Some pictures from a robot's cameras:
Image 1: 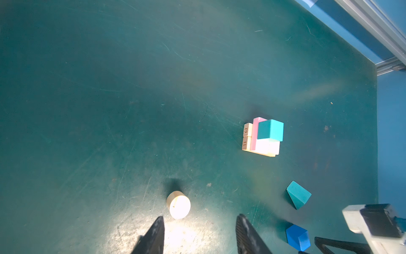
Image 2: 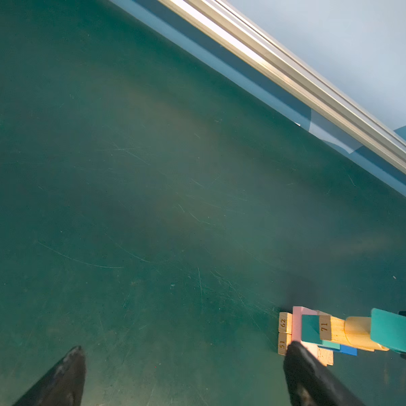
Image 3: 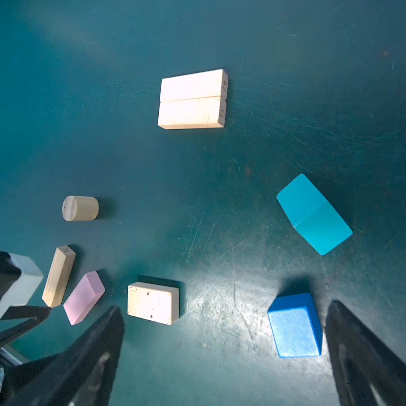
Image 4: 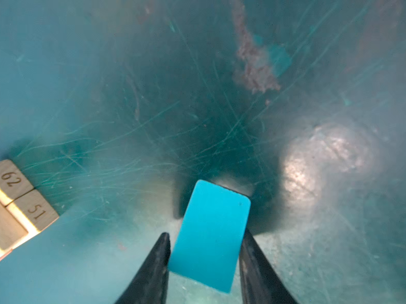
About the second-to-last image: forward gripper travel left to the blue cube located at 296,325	4 centimetres
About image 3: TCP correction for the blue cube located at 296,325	6 centimetres to the right, then 7 centimetres down
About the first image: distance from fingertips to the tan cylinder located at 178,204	11 centimetres
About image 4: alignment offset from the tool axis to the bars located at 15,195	12 centimetres to the left, then 1 centimetre up
